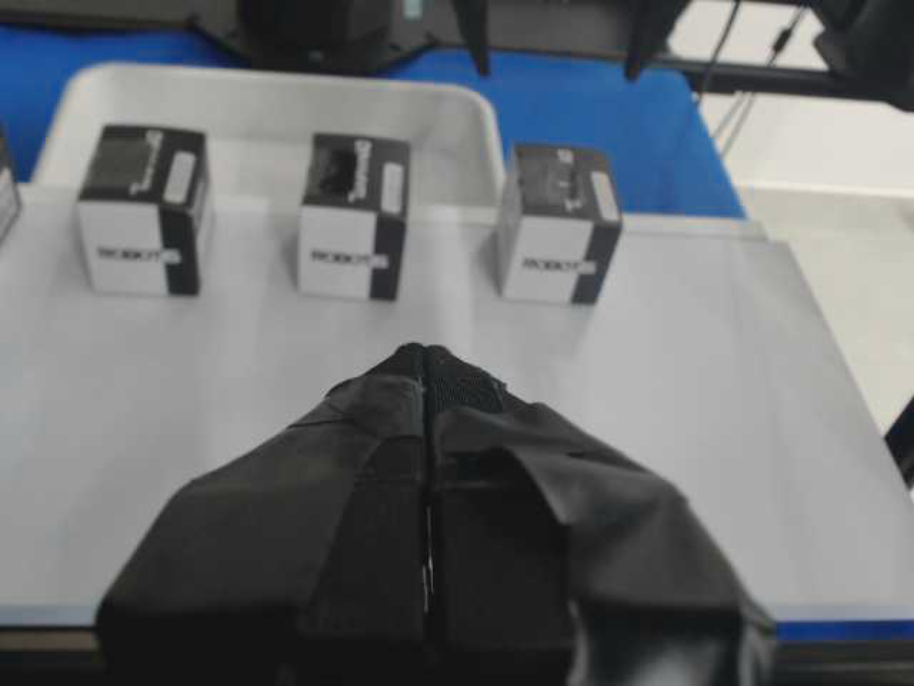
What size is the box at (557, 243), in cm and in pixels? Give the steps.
Physical span ≈ 7.9 cm
Edges: (554, 301), (564, 144)
Apparent span = √((564 − 554)² + (301 − 144)²) = 157 px
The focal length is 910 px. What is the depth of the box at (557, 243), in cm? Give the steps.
Distance = focal length × physical span / apparent span = 910 × 7.9 / 157 = 45.8 cm
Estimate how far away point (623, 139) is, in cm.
68.2
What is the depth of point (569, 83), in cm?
72.9
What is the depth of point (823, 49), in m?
0.807
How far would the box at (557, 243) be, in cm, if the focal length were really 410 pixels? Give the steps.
Distance = focal length × physical span / apparent span = 410 × 7.9 / 157 = 20.6 cm
